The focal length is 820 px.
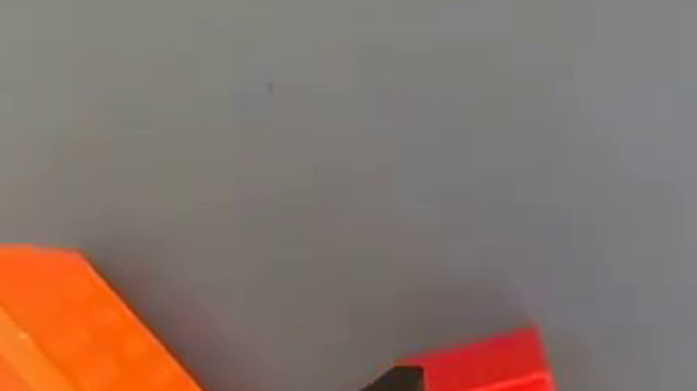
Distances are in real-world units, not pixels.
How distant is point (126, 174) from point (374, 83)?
0.169 ft

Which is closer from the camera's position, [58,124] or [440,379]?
[440,379]

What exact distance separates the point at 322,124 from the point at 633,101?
6.1 cm

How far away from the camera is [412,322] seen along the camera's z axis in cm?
16.6

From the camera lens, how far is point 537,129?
0.517ft

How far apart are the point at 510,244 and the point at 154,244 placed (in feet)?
0.23

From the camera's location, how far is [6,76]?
172 mm

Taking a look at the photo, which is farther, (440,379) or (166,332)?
(166,332)

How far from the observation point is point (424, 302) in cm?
16.5

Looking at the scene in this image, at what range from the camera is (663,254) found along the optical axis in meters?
0.16

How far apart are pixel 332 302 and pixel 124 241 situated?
0.139 feet

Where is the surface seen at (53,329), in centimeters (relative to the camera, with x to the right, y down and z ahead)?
(-4.1, 2.0, 12.5)

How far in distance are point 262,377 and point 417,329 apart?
0.03 metres

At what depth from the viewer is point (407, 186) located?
0.16 m

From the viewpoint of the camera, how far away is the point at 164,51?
167mm

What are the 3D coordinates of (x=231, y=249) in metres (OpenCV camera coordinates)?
(-0.022, 0.011, 0.169)

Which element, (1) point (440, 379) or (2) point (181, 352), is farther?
(2) point (181, 352)

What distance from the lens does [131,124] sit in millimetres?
169

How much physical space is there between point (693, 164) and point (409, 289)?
2.46 inches

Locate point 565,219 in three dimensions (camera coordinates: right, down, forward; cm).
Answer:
(4.3, 0.5, 15.9)

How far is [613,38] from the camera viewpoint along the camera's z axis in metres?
0.15
